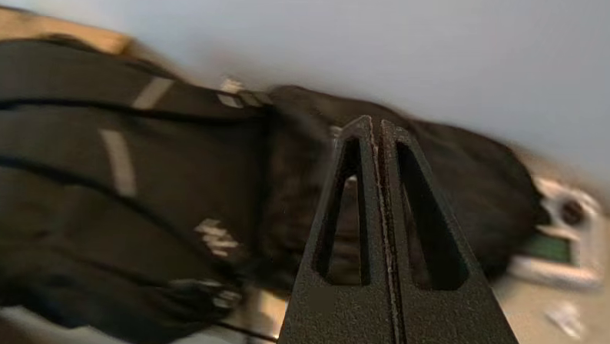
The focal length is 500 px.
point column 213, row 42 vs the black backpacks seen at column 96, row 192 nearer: The black backpacks seen at column 96, row 192
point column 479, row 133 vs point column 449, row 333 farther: Point column 479, row 133
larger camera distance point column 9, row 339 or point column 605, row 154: Point column 9, row 339
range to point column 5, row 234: 52.2 cm
